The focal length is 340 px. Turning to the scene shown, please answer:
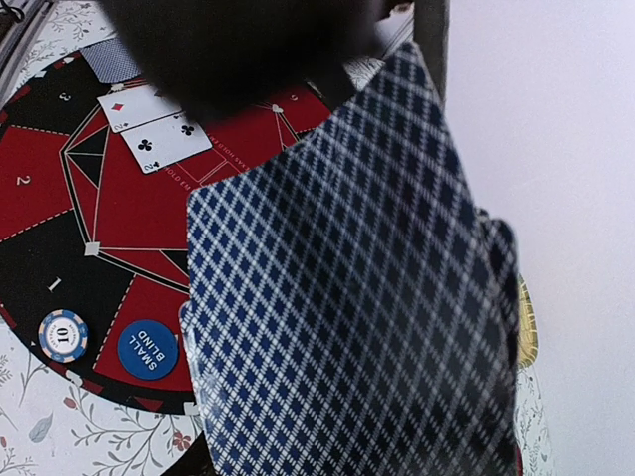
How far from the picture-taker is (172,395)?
22.8 cm

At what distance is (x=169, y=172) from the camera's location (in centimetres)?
31.1

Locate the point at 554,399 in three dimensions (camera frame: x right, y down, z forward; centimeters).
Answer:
(38.3, 26.3, 41.4)

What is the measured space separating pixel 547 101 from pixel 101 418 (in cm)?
68.1

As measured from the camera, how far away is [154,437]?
0.21m

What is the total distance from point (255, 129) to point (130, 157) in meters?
0.15

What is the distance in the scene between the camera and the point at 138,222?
0.28m

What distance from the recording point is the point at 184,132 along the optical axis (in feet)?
1.11

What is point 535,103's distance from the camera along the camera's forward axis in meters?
0.45

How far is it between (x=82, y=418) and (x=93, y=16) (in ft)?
1.68

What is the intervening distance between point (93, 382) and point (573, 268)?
1.950 feet

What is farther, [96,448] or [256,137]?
[256,137]

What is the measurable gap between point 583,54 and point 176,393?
67.3 centimetres

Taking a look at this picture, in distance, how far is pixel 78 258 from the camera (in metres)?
0.23

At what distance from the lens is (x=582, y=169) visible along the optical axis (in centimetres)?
39.2

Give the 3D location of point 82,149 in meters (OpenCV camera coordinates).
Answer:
(-0.233, -0.087, 0.273)

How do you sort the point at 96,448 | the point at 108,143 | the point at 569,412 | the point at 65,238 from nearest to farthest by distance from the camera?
the point at 96,448 → the point at 65,238 → the point at 108,143 → the point at 569,412

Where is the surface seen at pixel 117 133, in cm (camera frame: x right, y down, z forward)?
(-20.8, -10.8, 29.9)

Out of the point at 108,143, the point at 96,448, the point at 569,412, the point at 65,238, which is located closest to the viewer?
the point at 96,448

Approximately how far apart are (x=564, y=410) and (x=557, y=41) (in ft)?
1.96

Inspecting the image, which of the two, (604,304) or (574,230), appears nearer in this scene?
(604,304)

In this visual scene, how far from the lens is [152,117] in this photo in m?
0.33
